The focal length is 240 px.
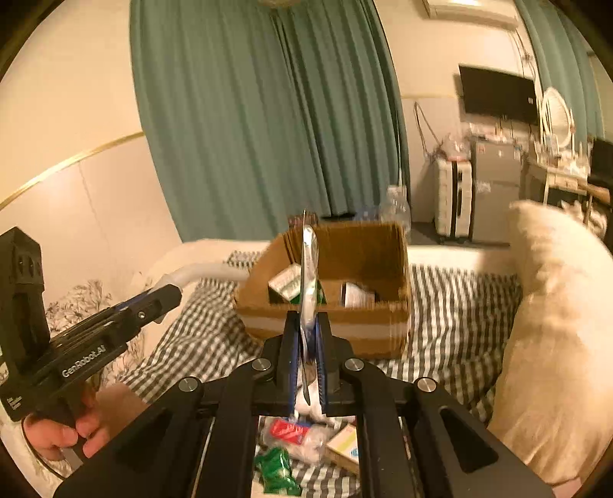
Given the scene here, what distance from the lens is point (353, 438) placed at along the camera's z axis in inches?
8.96

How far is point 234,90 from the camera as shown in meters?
1.179

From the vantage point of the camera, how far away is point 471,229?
1.472 m

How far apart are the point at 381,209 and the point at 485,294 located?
139.8 centimetres

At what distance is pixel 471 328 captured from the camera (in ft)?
1.088

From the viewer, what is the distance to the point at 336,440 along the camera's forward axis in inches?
8.90

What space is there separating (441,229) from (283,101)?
1.660m

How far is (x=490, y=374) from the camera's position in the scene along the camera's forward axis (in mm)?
240

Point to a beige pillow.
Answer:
[556,344]

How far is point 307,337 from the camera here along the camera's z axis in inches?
4.01

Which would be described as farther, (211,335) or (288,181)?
(288,181)

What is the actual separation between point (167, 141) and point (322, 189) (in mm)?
1655

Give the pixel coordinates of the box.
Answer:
[337, 333]

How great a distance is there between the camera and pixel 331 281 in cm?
55.3

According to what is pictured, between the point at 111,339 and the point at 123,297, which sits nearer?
the point at 111,339

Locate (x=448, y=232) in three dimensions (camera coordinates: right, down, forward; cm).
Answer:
(107.7, -18.7, 156.2)

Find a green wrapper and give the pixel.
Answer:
[276,469]

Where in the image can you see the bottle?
[207, 270]

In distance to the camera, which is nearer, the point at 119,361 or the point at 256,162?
the point at 119,361

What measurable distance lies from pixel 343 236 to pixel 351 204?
1.932m

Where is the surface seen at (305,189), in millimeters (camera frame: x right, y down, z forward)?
(-11, -640, 2180)
